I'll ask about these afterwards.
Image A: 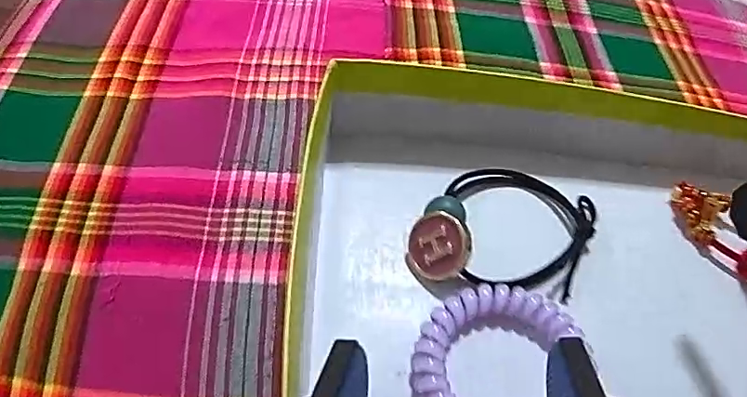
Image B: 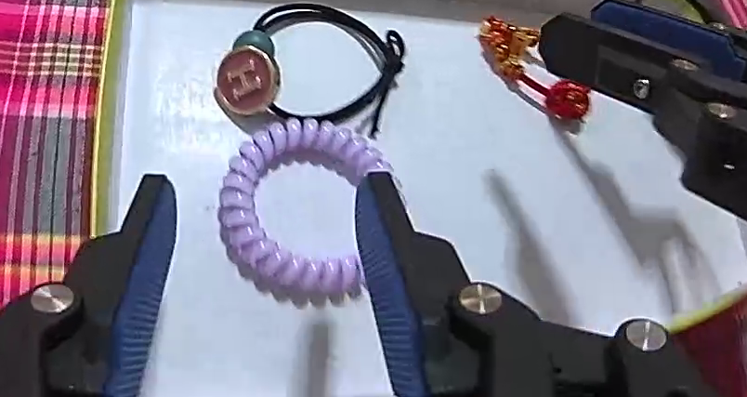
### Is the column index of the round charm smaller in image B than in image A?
yes

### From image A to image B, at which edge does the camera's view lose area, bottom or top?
top

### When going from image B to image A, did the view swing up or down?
up

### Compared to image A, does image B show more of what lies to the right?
yes

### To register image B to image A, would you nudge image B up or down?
down

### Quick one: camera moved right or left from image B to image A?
left

